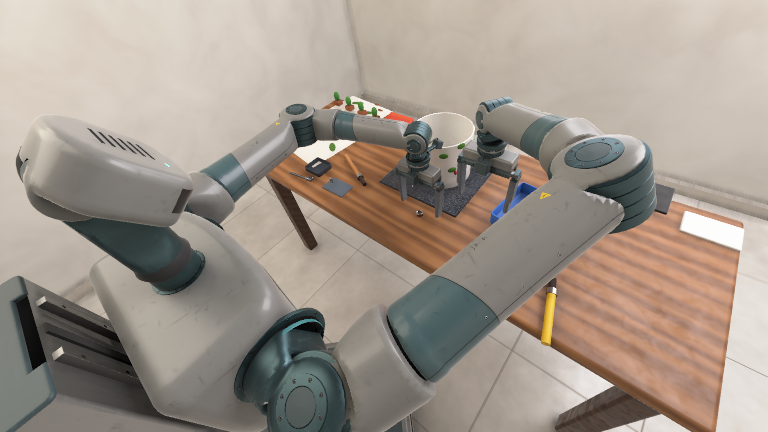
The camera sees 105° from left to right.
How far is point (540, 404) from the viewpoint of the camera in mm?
1226

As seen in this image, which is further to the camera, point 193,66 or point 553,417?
point 193,66

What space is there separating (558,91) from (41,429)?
2420 millimetres

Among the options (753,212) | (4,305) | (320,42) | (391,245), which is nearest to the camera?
(4,305)

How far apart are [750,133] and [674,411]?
175.1cm

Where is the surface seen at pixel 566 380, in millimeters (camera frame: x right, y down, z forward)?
(783, 706, 1269)

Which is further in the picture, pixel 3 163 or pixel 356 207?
pixel 3 163

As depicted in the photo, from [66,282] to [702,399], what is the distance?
2.920 metres

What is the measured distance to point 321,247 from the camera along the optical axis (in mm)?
1930

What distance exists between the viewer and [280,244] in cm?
199.4

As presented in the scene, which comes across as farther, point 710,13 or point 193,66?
point 193,66

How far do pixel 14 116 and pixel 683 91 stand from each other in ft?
11.039

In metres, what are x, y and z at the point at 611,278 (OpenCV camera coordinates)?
(0.602, 0.166, 0.783)

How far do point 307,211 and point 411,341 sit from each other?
1.961 metres

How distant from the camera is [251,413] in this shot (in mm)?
398

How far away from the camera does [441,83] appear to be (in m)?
2.458

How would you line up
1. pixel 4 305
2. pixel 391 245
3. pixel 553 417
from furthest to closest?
pixel 553 417 > pixel 391 245 > pixel 4 305

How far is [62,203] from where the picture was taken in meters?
0.237

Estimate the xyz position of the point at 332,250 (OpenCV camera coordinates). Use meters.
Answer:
(-0.331, 0.222, 1.902)

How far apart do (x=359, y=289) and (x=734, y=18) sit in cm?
214.9

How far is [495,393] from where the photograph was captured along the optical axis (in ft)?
4.174

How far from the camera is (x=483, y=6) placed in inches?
74.58

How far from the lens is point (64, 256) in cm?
179.6
